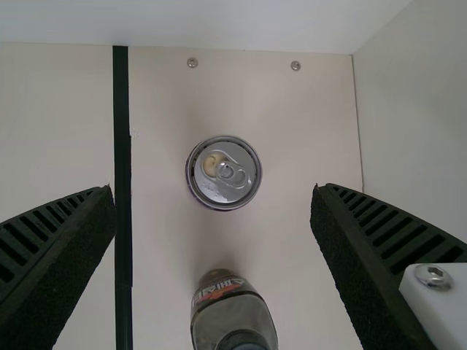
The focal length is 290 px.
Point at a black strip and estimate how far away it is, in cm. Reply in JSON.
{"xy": [122, 138], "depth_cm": 34.4}
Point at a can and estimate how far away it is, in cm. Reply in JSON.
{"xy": [222, 169], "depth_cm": 20.8}
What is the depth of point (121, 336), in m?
0.324
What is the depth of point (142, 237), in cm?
33.7
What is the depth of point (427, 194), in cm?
28.6
